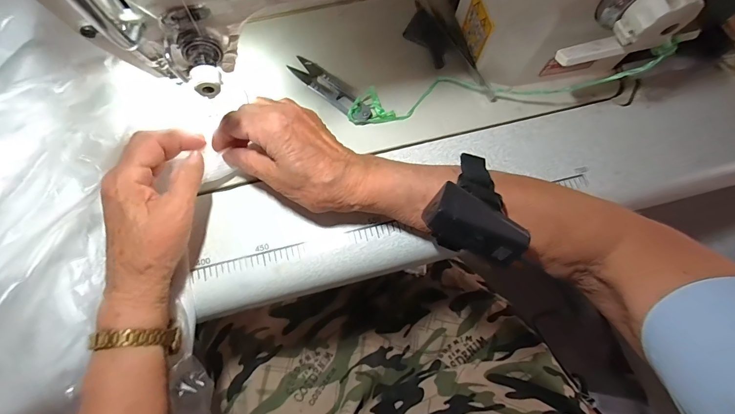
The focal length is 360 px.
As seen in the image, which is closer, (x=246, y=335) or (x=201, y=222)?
(x=201, y=222)

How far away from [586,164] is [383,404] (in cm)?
33.2

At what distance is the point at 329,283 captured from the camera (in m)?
0.31

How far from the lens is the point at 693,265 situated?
22.5cm

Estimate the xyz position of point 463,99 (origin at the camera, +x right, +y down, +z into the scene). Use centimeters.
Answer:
(9.4, -10.6, 34.9)

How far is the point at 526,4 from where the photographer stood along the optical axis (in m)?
0.27

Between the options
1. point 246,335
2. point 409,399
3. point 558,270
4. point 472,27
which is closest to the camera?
point 558,270

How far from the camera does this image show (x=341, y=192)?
10.73 inches

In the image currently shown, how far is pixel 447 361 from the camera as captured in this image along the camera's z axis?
44.9 centimetres

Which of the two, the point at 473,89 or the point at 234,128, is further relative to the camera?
the point at 473,89

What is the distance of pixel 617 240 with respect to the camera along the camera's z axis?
0.25m

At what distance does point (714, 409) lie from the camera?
0.614 ft

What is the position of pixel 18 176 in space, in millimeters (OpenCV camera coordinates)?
(-243, -21, 248)

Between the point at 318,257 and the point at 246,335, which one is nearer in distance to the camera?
the point at 318,257

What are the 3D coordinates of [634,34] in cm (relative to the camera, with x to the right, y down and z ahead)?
(19.0, -12.3, 25.3)

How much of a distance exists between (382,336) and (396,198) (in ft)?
1.06

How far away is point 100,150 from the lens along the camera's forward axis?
0.852 feet

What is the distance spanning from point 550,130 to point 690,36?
0.12m

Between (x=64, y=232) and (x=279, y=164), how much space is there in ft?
0.53

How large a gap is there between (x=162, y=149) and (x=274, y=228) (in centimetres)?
10.6

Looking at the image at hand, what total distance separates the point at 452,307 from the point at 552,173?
241mm

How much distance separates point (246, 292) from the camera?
0.30m

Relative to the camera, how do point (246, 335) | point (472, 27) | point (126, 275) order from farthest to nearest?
point (246, 335) > point (472, 27) > point (126, 275)
